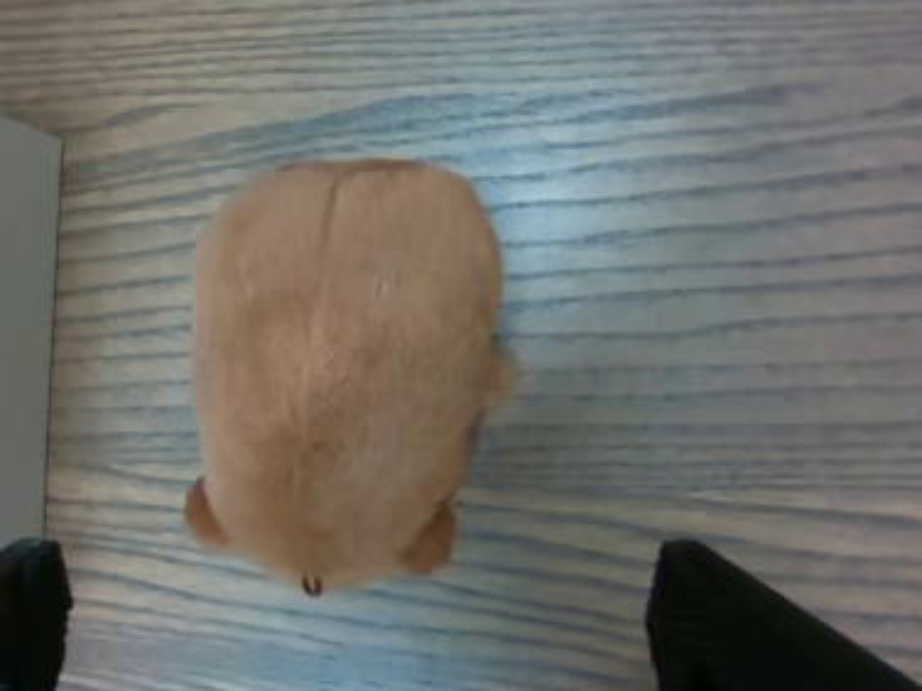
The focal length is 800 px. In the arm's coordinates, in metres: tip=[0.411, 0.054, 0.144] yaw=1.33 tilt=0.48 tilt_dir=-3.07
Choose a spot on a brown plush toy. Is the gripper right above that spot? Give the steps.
Brown plush toy: pixel (349, 363)
Where the gripper would land: (401, 469)
Offset right in the picture: about -0.011 m
Offset up in the picture: about 0.022 m
Picture right, in the arm's axes = (cos(yaw), sin(yaw)) = (cos(1.33), sin(1.33)) = (0.238, 0.971)
Picture up, in the arm's axes = (-sin(yaw), cos(yaw)) = (-0.971, 0.238)
Move = offset right * picture right + offset up * picture up = -0.011 * (0.238, 0.971) + 0.022 * (-0.971, 0.238) = (-0.024, -0.005) m
Target = tip + move = (0.411, 0.054) + (-0.024, -0.005) = (0.387, 0.049) m
Length of the move = sqrt((-0.024)^2 + (-0.005)^2) = 0.025 m
Lined up (within 0.02 m)? 0.025 >= 0.02, so no
